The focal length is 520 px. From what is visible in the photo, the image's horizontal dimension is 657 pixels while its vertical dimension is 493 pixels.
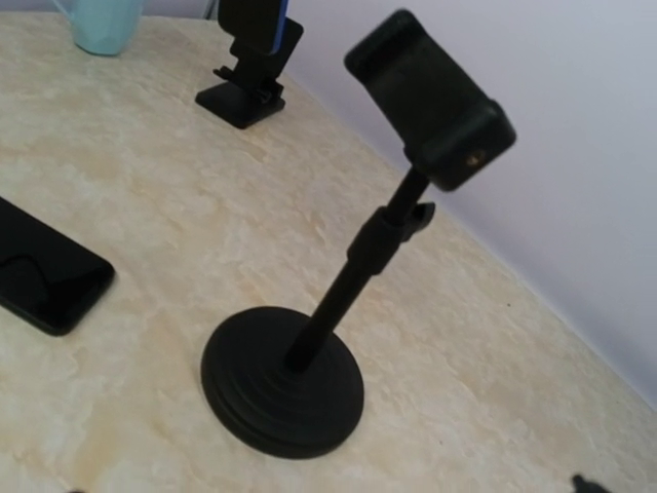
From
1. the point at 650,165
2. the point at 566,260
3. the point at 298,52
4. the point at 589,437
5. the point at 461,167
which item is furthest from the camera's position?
the point at 298,52

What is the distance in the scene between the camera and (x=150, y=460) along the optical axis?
265 mm

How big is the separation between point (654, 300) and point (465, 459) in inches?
12.96

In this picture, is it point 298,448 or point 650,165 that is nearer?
point 298,448

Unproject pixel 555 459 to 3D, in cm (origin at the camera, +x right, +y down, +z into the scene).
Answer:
(19.4, 17.8, 39.8)

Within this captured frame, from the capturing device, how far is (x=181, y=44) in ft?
2.218

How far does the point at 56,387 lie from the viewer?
0.886 feet

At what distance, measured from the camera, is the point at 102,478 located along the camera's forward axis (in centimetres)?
24.6

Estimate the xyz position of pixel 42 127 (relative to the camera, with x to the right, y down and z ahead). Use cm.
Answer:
(-25.0, -10.6, 42.6)

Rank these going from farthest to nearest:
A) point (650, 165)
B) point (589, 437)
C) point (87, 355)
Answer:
point (650, 165)
point (589, 437)
point (87, 355)

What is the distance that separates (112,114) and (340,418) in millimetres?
363

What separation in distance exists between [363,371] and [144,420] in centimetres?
16.8

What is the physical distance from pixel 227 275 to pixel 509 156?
0.384m

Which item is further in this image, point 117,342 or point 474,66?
point 474,66

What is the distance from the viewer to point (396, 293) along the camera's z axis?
1.550ft

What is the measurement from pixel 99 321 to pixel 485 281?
40.0 cm

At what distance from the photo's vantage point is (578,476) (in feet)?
1.294

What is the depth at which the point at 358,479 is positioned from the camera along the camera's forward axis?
12.32 inches

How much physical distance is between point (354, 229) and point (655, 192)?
32.8 centimetres

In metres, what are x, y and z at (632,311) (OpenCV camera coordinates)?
(0.354, 0.074, 0.545)

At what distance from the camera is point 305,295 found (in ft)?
1.373

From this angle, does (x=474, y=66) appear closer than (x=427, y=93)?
No

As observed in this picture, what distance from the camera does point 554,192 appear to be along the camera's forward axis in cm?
57.7
